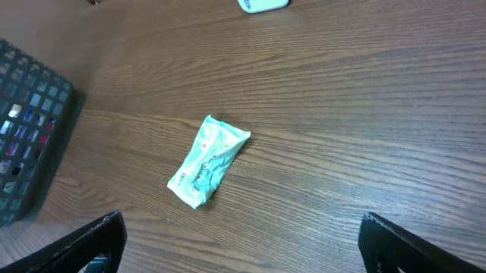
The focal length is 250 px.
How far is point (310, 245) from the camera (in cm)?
26.6
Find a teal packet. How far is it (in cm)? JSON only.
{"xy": [220, 139], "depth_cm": 33.3}
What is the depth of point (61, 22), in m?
0.889
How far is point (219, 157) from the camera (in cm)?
32.9
